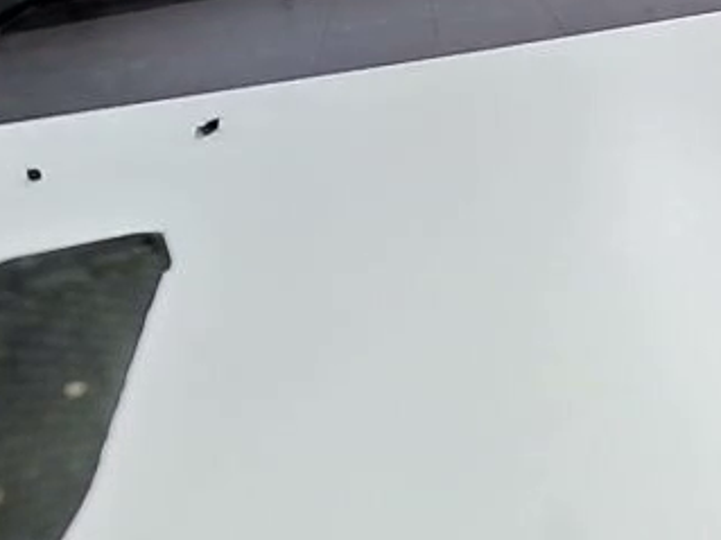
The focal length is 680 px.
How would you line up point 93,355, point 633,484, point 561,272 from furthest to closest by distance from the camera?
1. point 561,272
2. point 633,484
3. point 93,355

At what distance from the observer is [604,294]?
24.1 cm

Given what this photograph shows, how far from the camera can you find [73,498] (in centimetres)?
7.5

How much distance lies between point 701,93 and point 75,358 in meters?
0.360

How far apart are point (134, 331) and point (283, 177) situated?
288 millimetres

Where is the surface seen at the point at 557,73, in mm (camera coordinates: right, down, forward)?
(122, -122, 404)

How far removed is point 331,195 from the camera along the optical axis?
0.346 meters

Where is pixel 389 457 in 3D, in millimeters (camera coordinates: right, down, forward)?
(9, 56, 209)

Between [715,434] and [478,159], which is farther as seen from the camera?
[478,159]

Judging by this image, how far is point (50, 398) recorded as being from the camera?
0.073 metres

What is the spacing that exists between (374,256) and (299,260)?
0.034 m

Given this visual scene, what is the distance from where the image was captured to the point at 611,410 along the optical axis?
201 mm

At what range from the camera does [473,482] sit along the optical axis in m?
0.194

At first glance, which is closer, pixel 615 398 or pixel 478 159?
pixel 615 398

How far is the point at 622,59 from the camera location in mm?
401

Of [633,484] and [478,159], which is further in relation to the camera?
[478,159]

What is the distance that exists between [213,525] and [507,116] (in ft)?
0.849

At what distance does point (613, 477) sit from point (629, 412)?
0.078 ft

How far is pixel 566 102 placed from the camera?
37.1 centimetres

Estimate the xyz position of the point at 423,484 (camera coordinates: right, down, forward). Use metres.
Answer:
(0.018, 0.061, 0.198)

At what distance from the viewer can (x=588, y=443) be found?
7.61 inches

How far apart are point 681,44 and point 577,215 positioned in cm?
20.0

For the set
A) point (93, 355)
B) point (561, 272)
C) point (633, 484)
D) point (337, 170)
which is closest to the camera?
point (93, 355)
